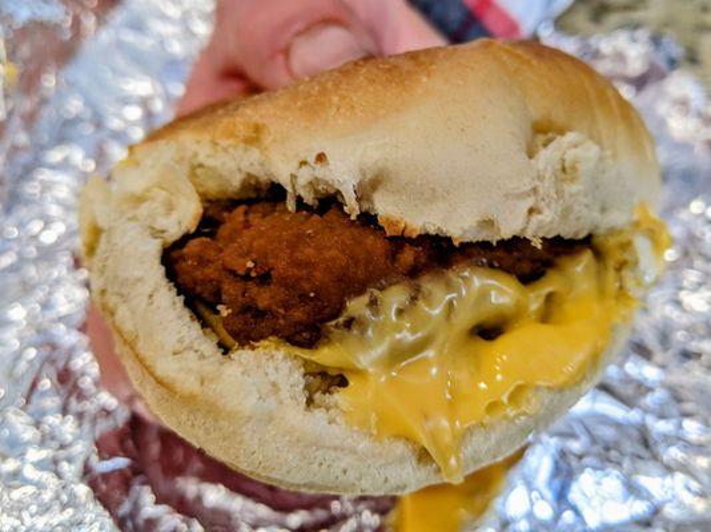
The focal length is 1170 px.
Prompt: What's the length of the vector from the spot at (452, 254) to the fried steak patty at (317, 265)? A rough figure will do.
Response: It comes to 27 mm.

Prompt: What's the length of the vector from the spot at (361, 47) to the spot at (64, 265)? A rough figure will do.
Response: It comes to 94 mm.

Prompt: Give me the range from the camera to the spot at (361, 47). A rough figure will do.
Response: 263 mm or so.

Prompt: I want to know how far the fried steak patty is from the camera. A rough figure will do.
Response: I'd say 199 mm.

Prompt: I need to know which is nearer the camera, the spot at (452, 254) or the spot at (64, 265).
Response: The spot at (452, 254) is in front.

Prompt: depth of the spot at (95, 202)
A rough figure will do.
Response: Somewhere near 221 mm.

